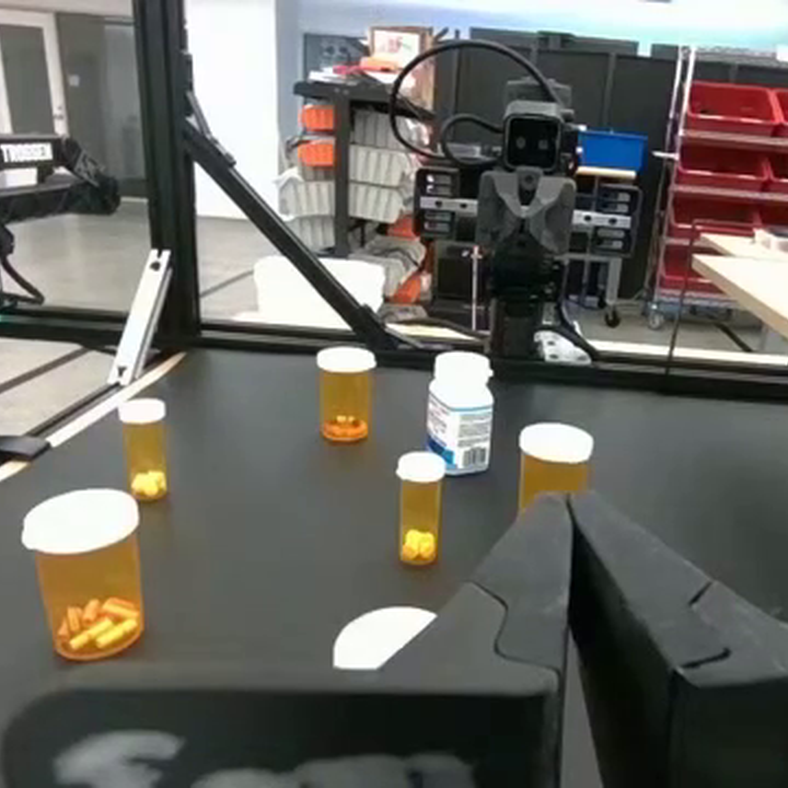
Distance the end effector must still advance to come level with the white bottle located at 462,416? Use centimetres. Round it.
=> 38 cm from the fingertips.
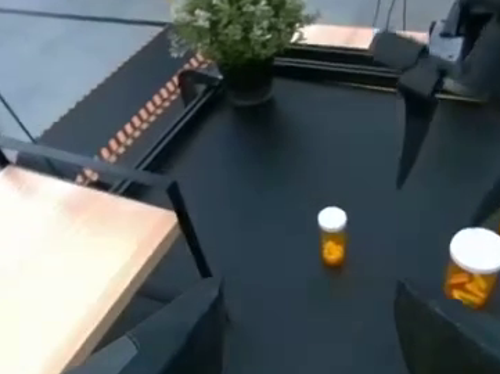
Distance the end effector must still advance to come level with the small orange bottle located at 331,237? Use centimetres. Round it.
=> 31 cm from the fingertips.
